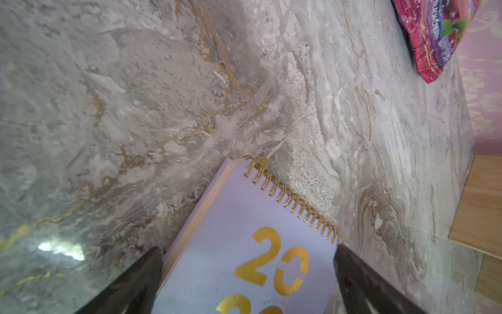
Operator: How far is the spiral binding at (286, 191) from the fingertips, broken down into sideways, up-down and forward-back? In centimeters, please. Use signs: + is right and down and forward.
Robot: 2.9, -0.2, 4.8
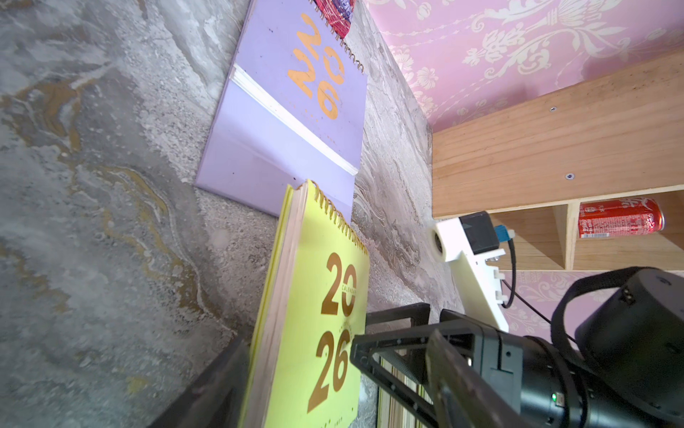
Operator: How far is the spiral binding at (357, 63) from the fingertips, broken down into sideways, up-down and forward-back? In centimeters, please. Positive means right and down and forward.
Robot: 2.3, -10.6, 28.2
